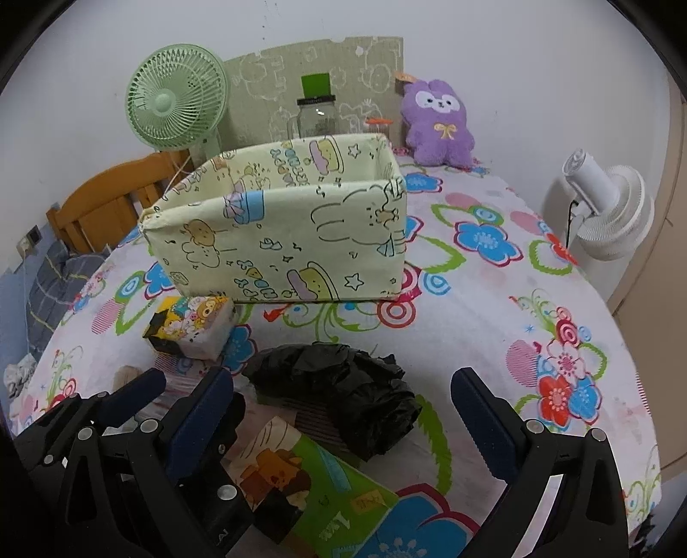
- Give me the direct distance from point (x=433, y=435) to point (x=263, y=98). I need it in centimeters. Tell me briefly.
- The segment joining point (x=433, y=435) and point (x=263, y=98) has a length of 67.3 centimeters.
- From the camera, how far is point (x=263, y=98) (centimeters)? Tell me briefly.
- Point (x=263, y=98) is at a depth of 46.9 centimeters.
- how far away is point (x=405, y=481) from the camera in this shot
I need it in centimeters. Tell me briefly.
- Along the camera's viewing axis, point (x=405, y=481) is 11.2 centimeters out.
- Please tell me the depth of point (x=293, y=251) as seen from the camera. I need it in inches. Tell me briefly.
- The distance from the camera to point (x=293, y=251) is 6.7 inches.
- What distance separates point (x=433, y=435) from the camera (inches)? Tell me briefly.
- Along the camera's viewing axis, point (x=433, y=435) is 5.1 inches out.
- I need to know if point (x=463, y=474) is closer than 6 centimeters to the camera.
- No.
